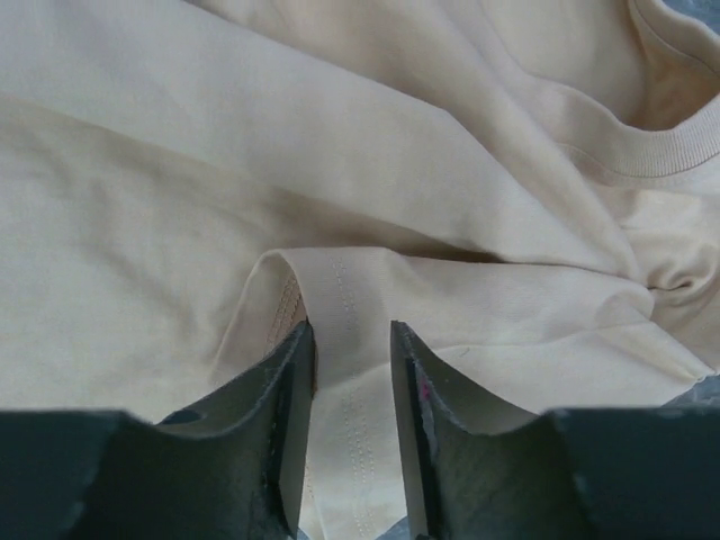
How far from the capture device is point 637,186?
7.20 inches

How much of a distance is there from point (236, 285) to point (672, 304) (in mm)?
210

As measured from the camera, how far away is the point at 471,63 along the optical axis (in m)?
0.171

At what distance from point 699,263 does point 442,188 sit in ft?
0.483

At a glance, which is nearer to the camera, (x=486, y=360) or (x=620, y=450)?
(x=620, y=450)

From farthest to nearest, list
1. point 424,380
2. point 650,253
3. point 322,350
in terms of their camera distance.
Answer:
point 650,253, point 322,350, point 424,380

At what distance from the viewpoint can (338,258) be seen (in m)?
0.149

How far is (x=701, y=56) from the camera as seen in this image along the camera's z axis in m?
0.173

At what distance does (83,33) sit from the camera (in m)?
0.141

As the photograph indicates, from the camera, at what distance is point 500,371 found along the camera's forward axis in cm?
17.8

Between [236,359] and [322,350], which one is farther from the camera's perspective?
[236,359]

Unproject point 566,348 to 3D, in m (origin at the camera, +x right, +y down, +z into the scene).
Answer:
(0.086, 0.032, 0.181)

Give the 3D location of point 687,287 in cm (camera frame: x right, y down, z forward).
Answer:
(16.4, 0.8, 21.6)

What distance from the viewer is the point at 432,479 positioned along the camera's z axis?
6.3 cm

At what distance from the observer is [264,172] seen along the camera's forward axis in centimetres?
15.6

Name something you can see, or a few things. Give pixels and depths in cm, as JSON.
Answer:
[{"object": "cloth", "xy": [339, 147], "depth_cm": 15.6}]

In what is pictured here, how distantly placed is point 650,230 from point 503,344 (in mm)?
98

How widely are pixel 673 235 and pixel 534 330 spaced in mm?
93
